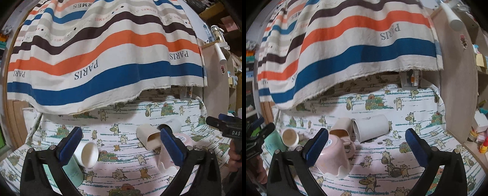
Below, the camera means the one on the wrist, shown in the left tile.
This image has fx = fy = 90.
How far away from the viewer does the striped cloth @ (98,60) sit?
296 mm

From where this photo was taken, how far away is the mint cup @ (72,173)?
126 mm

For this image, determine the depth of the small white cup @ (89,155).
235 mm

Which of the two, the surface at (101,143) or the surface at (169,97), is further from the camera?
The surface at (169,97)

